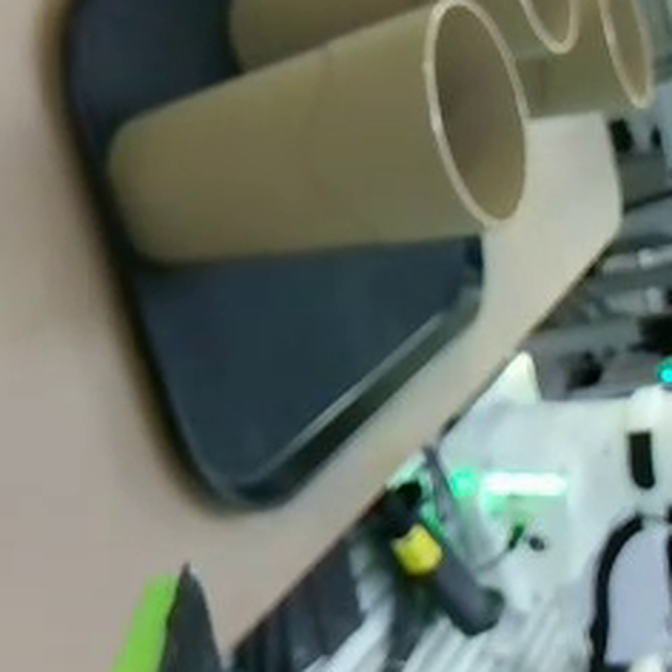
The physical length of the cup at (x=385, y=135) comes to roughly 16.8 cm.
A gripper closing on the cup at (x=385, y=135) needs an opening of about 7.2 cm.
The distance of the cup at (x=385, y=135) from the black tray at (x=271, y=354) is about 19.3 cm.
